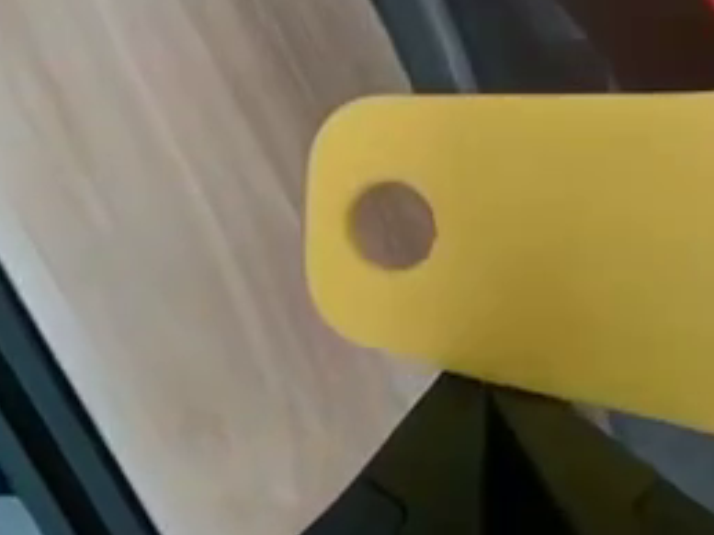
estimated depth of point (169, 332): 170 mm.
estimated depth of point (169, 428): 173 mm.
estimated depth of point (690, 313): 95 mm.
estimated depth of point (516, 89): 154 mm.
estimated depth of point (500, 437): 87 mm.
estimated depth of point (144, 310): 170 mm.
